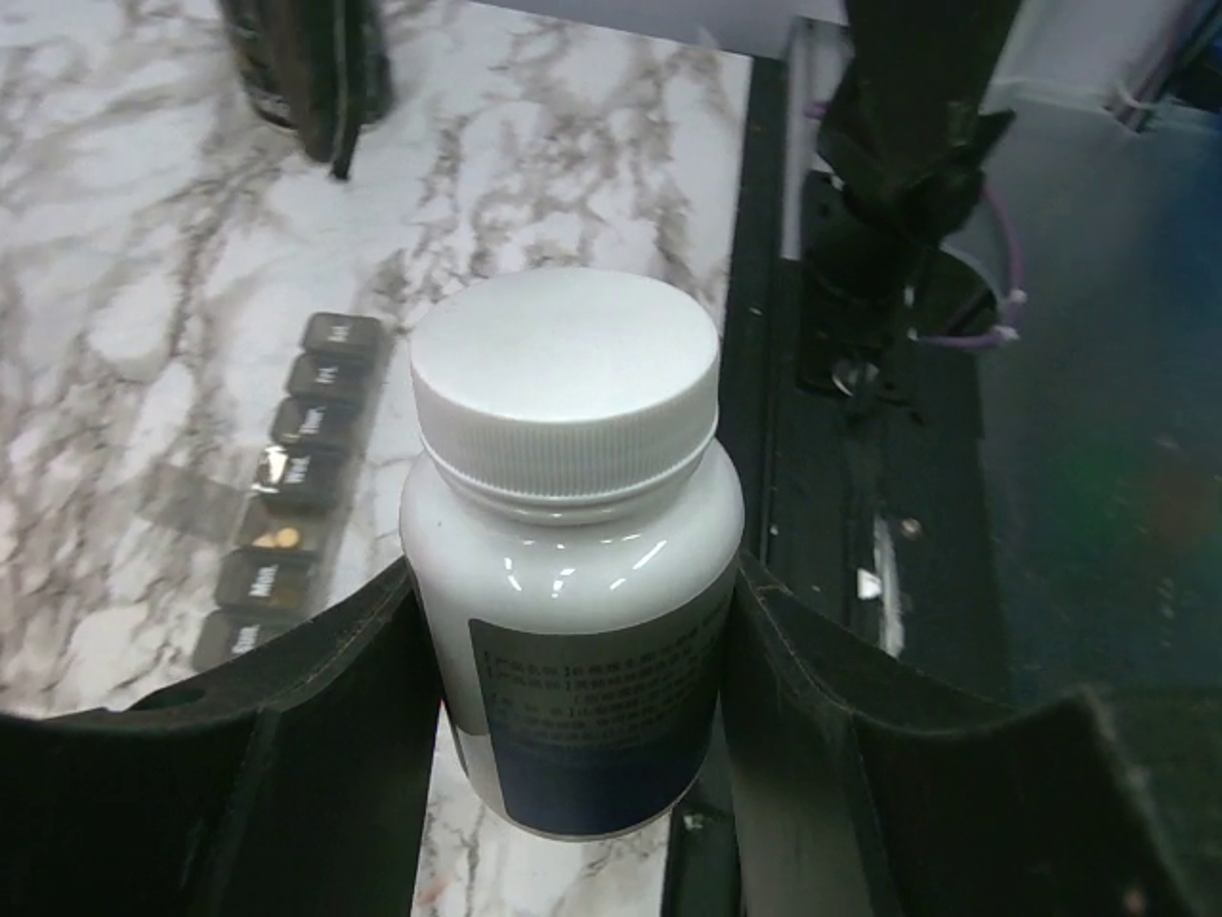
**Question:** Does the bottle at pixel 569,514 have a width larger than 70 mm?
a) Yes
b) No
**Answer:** b)

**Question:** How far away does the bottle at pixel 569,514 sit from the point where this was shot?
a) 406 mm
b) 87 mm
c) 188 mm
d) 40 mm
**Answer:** b)

